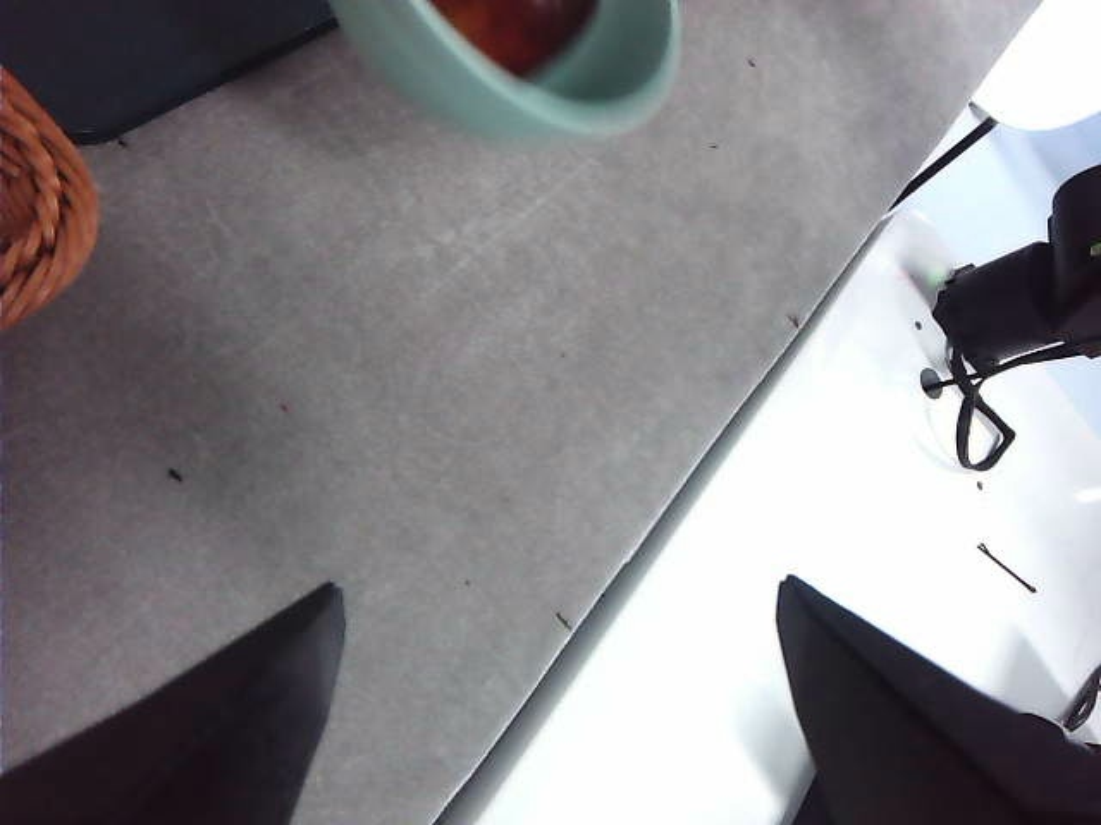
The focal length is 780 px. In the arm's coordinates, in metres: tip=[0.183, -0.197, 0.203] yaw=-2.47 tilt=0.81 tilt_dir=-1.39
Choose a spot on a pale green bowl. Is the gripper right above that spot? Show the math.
Pale green bowl: pixel (534, 107)
Where the gripper would land: (340, 648)
Gap right in the image ~ 0.020 m
Gap up in the image ~ 0.152 m
Image right, in the arm's axes = (cos(yaw), sin(yaw)) = (cos(-2.47), sin(-2.47)) = (-0.783, -0.622)
Image up, in the arm's axes = (-sin(yaw), cos(yaw)) = (0.622, -0.783)
Move = gap right * image right + gap up * image up = 0.020 * (-0.783, -0.622) + 0.152 * (0.622, -0.783) = (0.079, -0.131) m
New position = tip + move = (0.183, -0.197) + (0.079, -0.131) = (0.262, -0.328) m
Distance to move = sqrt(0.079**2 + (-0.131)**2) = 0.153 m
Lined up (within 0.02 m)? 0.153 >= 0.02, so no
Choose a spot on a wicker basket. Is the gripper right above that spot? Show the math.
Wicker basket: pixel (47, 189)
Where the gripper would land: (340, 648)
Gap right in the image ~ -0.102 m
Gap up in the image ~ 0.114 m
Image right, in the arm's axes = (cos(yaw), sin(yaw)) = (cos(-2.47), sin(-2.47)) = (-0.783, -0.622)
Image up, in the arm's axes = (-sin(yaw), cos(yaw)) = (0.622, -0.783)
Move = gap right * image right + gap up * image up = -0.102 * (-0.783, -0.622) + 0.114 * (0.622, -0.783) = (0.151, -0.026) m
New position = tip + move = (0.183, -0.197) + (0.151, -0.026) = (0.334, -0.223) m
Distance to move = sqrt(0.151**2 + (-0.026)**2) = 0.153 m
Lined up (within 0.02 m)? 0.153 >= 0.02, so no
